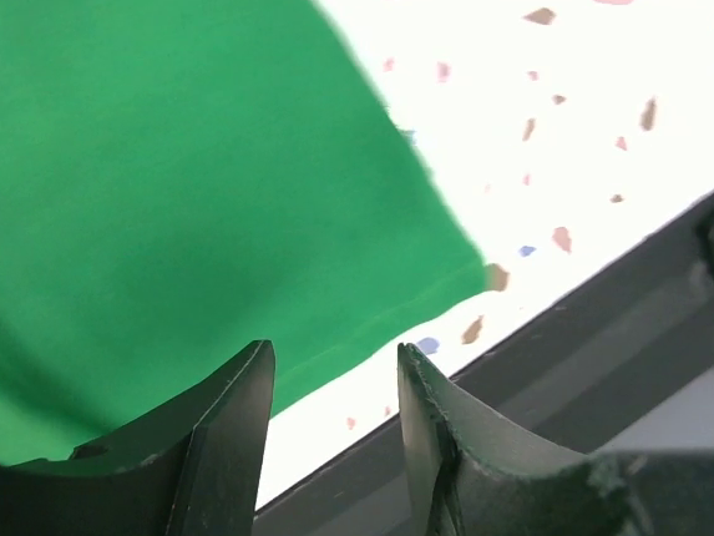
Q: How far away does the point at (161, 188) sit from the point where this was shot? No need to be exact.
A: 189 mm.
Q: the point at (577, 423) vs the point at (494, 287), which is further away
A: The point at (577, 423).
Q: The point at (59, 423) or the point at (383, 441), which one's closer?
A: The point at (59, 423).
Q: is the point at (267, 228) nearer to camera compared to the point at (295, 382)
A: Yes.
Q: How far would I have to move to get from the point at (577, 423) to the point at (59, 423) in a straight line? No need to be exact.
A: 279 mm.
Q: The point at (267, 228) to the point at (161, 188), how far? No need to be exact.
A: 44 mm.
